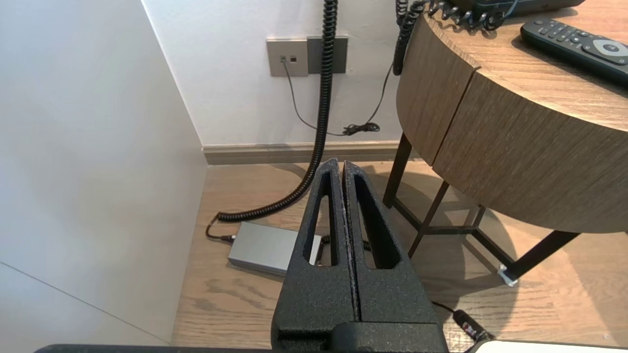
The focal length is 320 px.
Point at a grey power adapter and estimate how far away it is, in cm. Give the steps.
Position in the image: (264, 248)
Edges: (257, 270), (266, 226)
Apparent size = sqrt((266 - 257)^2 + (270 - 226)^2) = 45 px
True size: about 11.2 cm
Distance = focal length * true size / apparent size = 320 * 11.2 / 45 = 79.6 cm
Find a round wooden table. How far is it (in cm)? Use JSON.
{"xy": [514, 146], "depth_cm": 32.3}
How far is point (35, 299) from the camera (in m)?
0.38
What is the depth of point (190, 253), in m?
0.85
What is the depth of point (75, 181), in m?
0.44
